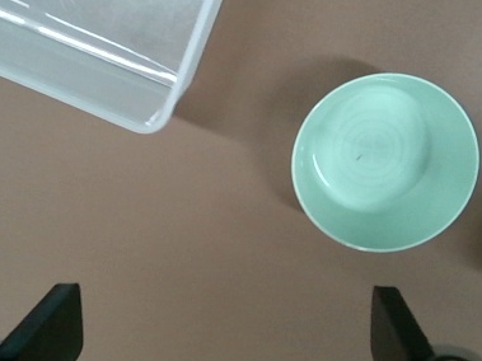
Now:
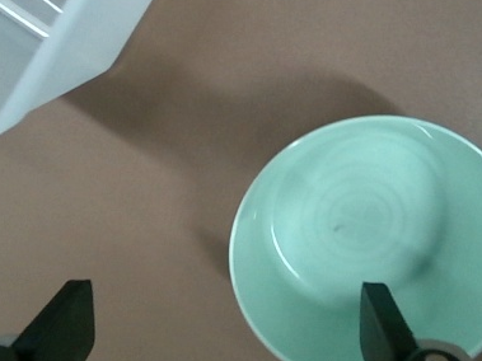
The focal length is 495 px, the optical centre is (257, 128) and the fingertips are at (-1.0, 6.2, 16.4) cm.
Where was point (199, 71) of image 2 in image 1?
[246, 74]
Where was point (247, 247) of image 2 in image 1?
[303, 180]
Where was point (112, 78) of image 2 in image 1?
[192, 90]
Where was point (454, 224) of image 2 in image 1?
[435, 140]
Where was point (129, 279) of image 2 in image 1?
[230, 219]
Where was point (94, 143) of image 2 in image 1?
[189, 135]
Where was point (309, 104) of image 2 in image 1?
[323, 79]
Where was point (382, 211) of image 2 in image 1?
[386, 140]
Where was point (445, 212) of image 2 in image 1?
[428, 133]
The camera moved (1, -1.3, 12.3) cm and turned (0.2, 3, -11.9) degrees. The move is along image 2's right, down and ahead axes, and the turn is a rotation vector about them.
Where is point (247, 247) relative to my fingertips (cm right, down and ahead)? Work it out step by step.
Same point in image 1: (303, 180)
Lens distortion: small
Without the rotation = (303, 180) rotated by (-0.2, -3, 11.9) degrees = (265, 187)
Parallax in y = 187 - 247 = -60 px
Pixels from centre = 187 - 128 = 59 px
Depth = (focal length * move down - pixels from centre * move ahead) / parallax = (495 * (-1.3) - 59 * 12.3) / (-60) = (-643.5 - 725.7) / (-60) = -1369.2 / (-60) = 22.8 cm
Right of the camera = (x - centre x) * depth / focal length = (247 - 257) * 22.8 / 495 = -0.5 cm
Down from the camera = (y - centre y) * depth / focal length = (247 - 128) * 22.8 / 495 = 5.5 cm
From the fingertips = (right, down, depth) - fingertips = (-0.5, 5.5, 22.8) - (-1.0, 6.2, 16.4) = (0.5, -0.7, 6.4) cm
Between the fingers? no
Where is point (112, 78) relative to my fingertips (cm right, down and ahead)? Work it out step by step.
Same point in image 1: (192, 90)
Lens distortion: small
Without the rotation = (192, 90) rotated by (-0.2, -3, 11.9) degrees = (175, 76)
Parallax in x = 175 - 112 = 63 px
Pixels from centre = 175 - 257 = -82 px
Depth = (focal length * move right - pixels from centre * move ahead) / parallax = (495 * 1 - (-82) * 12.3) / 63 = (495 - (-1008.6)) / 63 = 1503.6 / 63 = 23.9 cm
Right of the camera = (x - centre x) * depth / focal length = (112 - 257) * 23.9 / 495 = -7.0 cm
Down from the camera = (y - centre y) * depth / focal length = (78 - 128) * 23.9 / 495 = -2.4 cm
From the fingertips = (right, down, depth) - fingertips = (-7.0, -2.4, 23.9) - (-1.0, 6.2, 16.4) = (-6.0, -8.6, 7.5) cm
Between the fingers? no
